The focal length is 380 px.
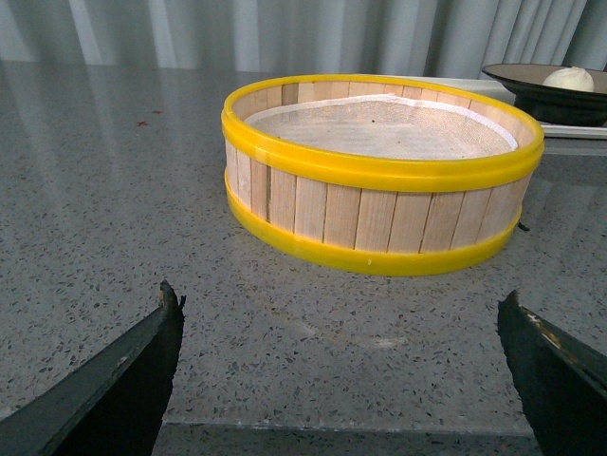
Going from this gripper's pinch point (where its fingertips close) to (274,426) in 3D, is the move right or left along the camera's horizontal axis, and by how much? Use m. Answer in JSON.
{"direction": "left", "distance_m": 0.019}

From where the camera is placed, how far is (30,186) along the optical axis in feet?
0.93

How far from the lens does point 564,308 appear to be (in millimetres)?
195

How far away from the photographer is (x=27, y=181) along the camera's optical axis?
28.9cm

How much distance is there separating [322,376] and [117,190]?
21.6 centimetres

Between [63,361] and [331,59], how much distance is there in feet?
2.24

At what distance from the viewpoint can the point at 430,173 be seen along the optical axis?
179 millimetres

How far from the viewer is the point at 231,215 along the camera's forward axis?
25.8 centimetres

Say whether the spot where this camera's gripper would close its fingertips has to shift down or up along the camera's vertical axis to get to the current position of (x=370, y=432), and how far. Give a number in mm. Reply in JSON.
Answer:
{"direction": "down", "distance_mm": 50}

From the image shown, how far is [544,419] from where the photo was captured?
0.271 feet

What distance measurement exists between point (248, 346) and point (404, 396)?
6.7 centimetres

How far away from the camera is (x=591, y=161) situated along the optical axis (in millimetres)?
384

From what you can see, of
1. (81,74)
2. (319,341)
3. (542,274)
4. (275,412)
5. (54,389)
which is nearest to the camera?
(54,389)

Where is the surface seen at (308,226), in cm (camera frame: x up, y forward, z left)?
(0.4, 20.6, -0.3)

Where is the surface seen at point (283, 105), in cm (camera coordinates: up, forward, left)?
(11.5, 34.1, 1.8)

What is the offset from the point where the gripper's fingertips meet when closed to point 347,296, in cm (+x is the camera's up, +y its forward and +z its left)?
(-1.1, 9.4, -1.4)

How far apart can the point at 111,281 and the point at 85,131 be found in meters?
0.27

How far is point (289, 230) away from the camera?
21.4cm

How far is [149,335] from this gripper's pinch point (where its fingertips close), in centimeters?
4.7

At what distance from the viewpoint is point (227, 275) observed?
0.21 meters

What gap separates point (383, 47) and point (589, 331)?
0.67m

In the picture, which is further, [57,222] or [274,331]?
[57,222]

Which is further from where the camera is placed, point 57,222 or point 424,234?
point 57,222

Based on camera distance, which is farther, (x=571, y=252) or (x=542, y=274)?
(x=571, y=252)

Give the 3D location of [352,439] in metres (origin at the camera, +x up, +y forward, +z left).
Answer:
(-0.073, 0.133, -0.017)

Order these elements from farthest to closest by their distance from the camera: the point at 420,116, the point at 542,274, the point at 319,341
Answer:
the point at 420,116 → the point at 542,274 → the point at 319,341

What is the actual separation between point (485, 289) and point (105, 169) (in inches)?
11.67
